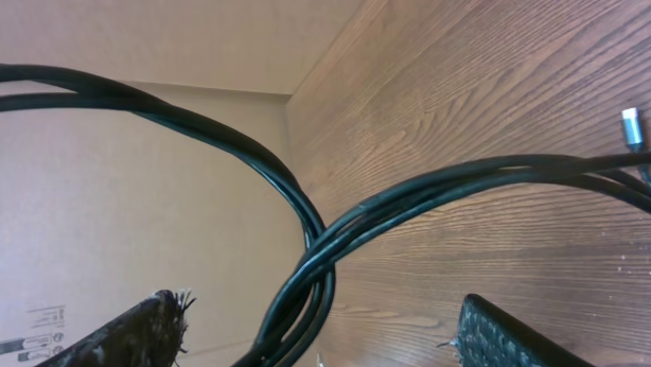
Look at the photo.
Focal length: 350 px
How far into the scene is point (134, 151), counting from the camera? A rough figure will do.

0.80 meters.

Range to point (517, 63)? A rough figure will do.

0.36 meters.

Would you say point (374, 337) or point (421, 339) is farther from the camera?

Point (374, 337).

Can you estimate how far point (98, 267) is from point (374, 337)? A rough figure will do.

0.59 meters.

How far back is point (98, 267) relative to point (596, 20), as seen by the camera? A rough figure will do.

0.42 meters.

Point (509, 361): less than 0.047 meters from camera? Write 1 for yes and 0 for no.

0

